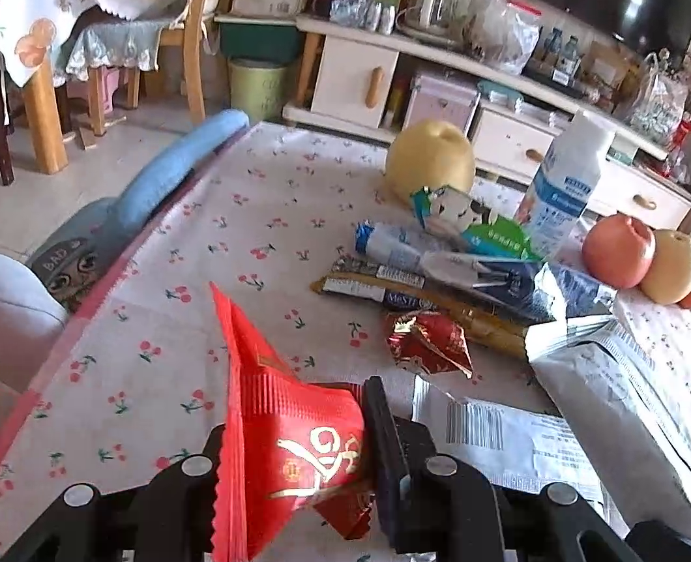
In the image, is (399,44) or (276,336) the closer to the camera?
(276,336)

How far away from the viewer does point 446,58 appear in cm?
111.0

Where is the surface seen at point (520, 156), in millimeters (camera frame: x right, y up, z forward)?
(626, 440, 1279)

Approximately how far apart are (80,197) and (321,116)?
0.837 m

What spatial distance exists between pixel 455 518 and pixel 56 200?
1.265m

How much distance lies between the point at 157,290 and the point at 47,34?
43.52 inches

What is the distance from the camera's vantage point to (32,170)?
101.3cm

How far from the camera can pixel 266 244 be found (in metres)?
0.278

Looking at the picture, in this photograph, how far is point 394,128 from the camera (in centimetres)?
131.5

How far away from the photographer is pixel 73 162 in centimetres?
107.9

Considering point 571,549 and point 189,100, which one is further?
point 189,100

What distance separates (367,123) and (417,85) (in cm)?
22.5

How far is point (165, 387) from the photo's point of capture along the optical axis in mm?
186

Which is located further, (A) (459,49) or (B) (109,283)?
(A) (459,49)

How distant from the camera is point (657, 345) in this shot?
0.967ft

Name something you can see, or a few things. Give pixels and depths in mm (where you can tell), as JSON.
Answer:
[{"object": "red wrapper", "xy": [290, 438]}, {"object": "cherry-print tablecloth", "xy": [169, 359], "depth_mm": 197}]

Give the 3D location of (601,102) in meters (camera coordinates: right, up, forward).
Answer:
(1.006, 0.693, 1.211)

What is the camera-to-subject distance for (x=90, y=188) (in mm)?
998
